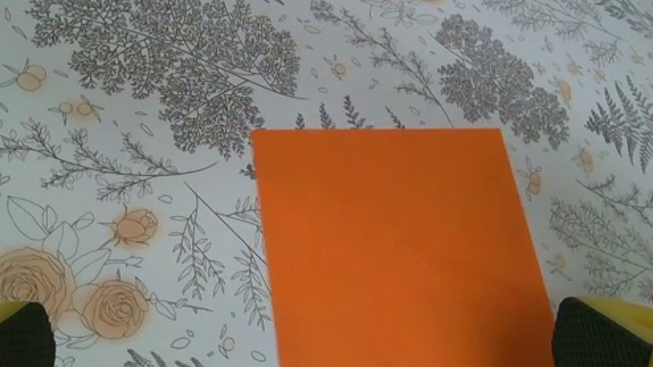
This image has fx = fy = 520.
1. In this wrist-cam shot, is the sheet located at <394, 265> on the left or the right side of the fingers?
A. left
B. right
B. right
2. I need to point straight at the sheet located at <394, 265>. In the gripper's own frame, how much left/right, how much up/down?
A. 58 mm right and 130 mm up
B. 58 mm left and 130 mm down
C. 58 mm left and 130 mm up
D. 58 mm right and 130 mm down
D. 58 mm right and 130 mm down
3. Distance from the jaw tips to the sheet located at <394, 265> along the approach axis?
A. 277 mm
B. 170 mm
B. 170 mm
